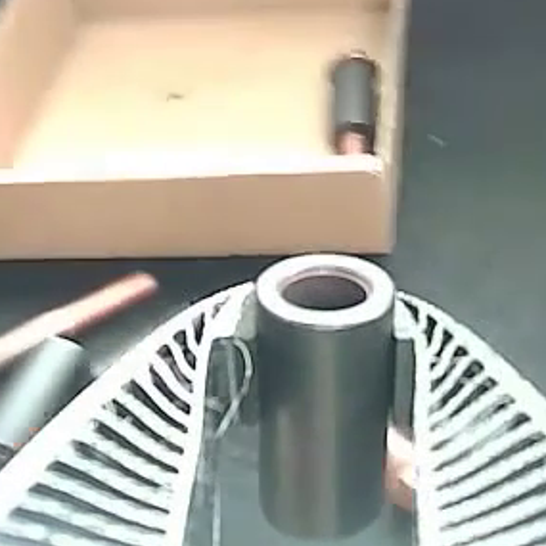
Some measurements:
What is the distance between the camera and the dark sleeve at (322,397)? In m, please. approximately 0.117 meters
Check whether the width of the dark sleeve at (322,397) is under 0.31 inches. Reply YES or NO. NO
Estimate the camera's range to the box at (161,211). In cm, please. approximately 28.0 centimeters
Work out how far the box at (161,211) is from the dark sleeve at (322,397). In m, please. approximately 0.173 meters
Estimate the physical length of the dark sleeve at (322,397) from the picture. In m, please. approximately 0.041 meters
